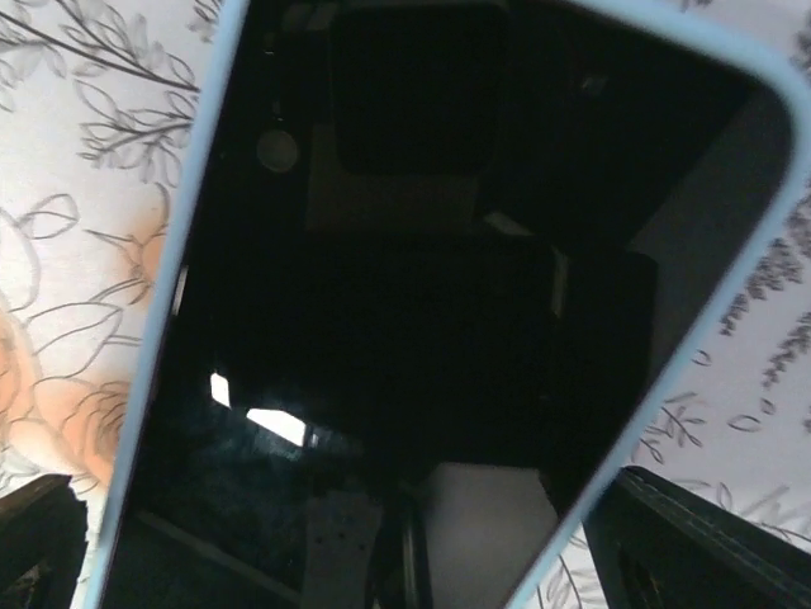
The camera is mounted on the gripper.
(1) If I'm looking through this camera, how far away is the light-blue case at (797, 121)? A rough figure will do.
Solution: 7 centimeters
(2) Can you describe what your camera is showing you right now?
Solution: I'm looking closely at a dark, glossy screen with a light-blue border, which looks like a phone or tablet in a case. It rests on a white surface patterned with line-drawn leaves and peach-orange flowers. The dark tips of my gripper show at the lower left and lower right, and the screen reflects some bright light.
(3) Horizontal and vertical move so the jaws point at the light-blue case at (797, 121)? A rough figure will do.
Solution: 6 centimeters right, 6 centimeters up
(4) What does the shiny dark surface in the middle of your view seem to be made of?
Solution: Glass, or glossy plastic
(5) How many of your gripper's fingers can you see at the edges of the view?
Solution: Two
